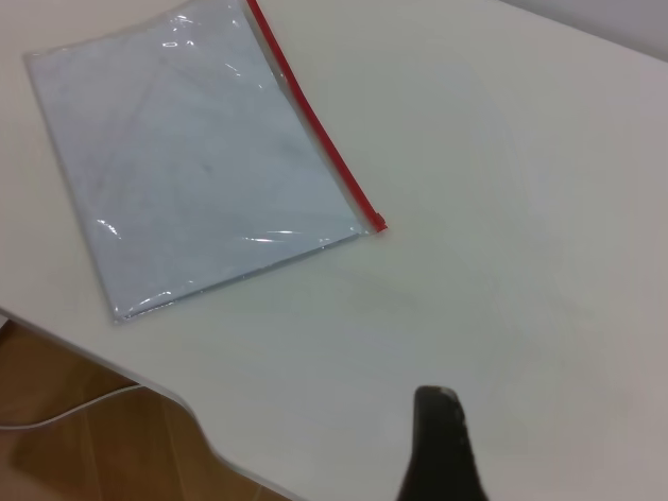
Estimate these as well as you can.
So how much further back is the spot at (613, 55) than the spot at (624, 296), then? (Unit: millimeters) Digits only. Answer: 164
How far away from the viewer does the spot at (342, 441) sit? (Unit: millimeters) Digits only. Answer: 464
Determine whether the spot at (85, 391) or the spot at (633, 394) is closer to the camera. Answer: spot at (633, 394)
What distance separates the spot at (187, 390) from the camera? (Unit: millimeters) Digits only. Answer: 473
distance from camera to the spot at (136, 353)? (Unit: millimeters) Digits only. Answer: 484
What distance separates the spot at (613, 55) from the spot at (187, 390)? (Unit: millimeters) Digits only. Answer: 573
